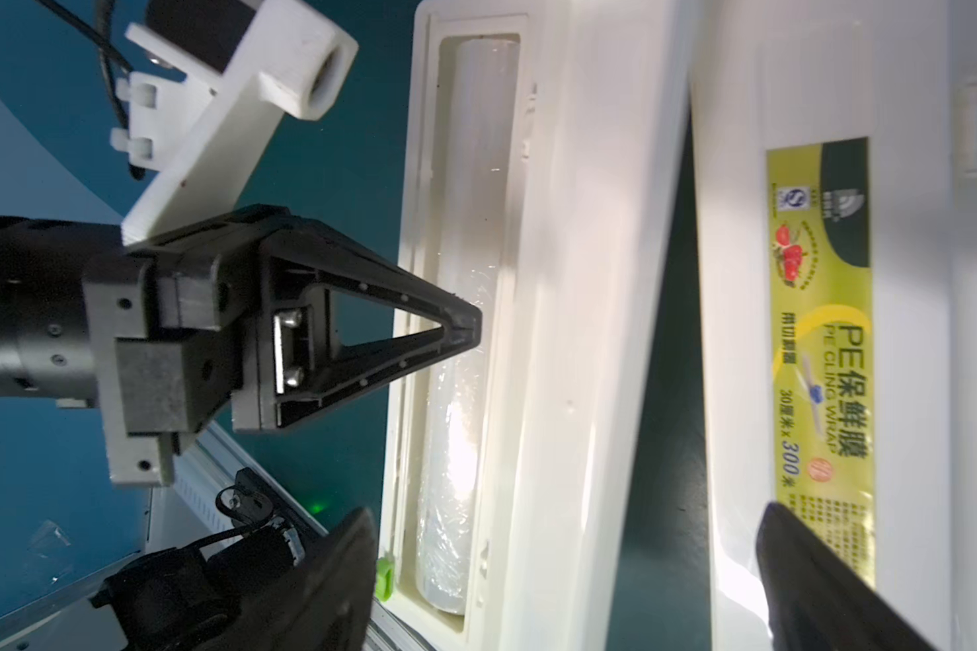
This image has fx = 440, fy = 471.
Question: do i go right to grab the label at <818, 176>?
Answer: yes

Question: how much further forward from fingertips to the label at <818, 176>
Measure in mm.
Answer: 87 mm

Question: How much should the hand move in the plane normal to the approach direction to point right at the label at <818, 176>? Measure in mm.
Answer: 86 mm right, 54 mm up

